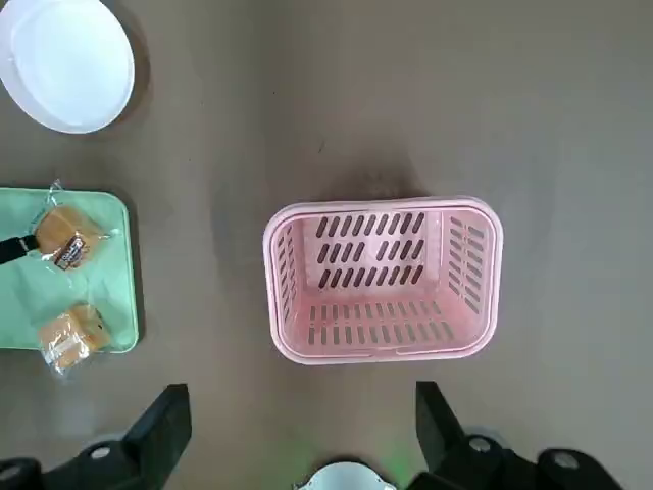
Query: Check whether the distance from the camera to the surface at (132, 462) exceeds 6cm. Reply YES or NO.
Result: YES
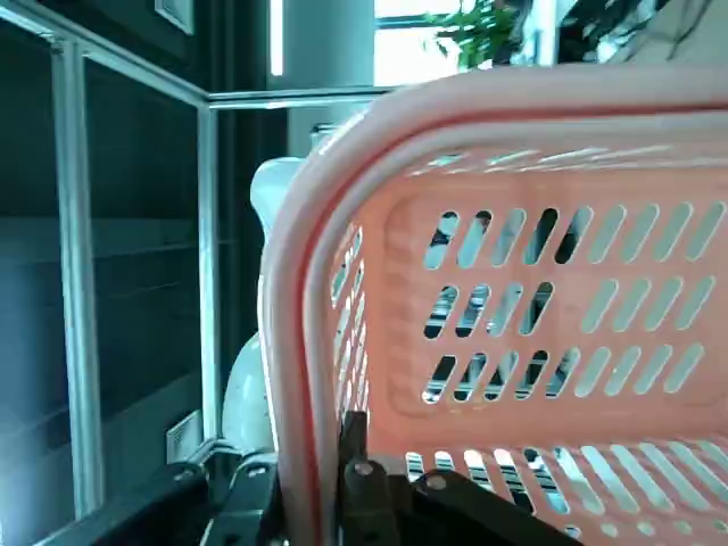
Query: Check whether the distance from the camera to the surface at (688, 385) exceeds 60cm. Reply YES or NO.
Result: NO
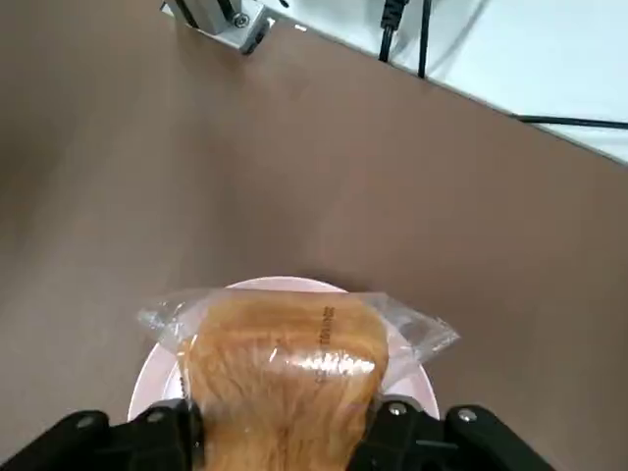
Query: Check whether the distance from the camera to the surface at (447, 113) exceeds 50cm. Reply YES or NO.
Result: NO
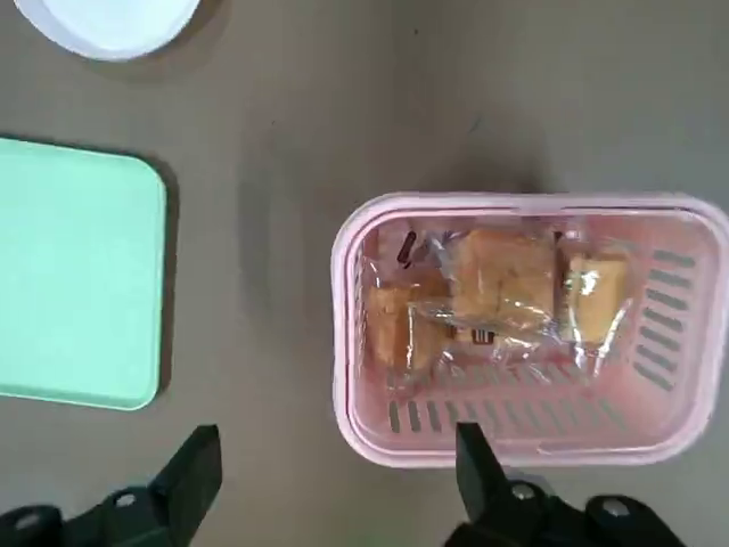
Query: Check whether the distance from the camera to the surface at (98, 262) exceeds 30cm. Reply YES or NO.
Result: YES
